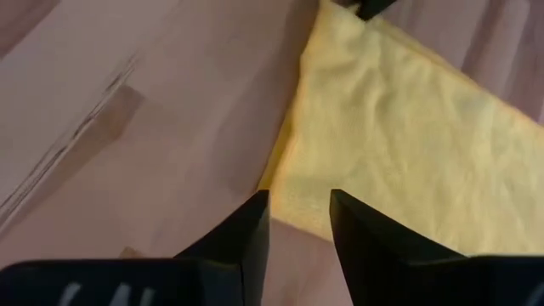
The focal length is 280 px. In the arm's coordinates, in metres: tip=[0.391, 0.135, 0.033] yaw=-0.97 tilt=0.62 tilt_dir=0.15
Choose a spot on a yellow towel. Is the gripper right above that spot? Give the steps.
Yellow towel: pixel (399, 135)
Going straight down, the gripper lands at: (274, 202)
Gap right in the picture ≈ 0.083 m
Gap up in the picture ≈ 0.041 m
Picture right, in the arm's axes = (cos(yaw), sin(yaw)) = (cos(-0.97), sin(-0.97)) = (0.565, -0.825)
Picture up, in the arm's axes = (-sin(yaw), cos(yaw)) = (0.825, 0.565)
Move = gap right × picture right + gap up × picture up = 0.083 × (0.565, -0.825) + 0.041 × (0.825, 0.565) = (0.081, -0.045) m
New position = tip + move = (0.391, 0.135) + (0.081, -0.045) = (0.472, 0.090) m
Distance to move = √(0.081² + (-0.045)²) = 0.093 m
Lined up (within 0.02 m)? 0.093 ≥ 0.02, so no
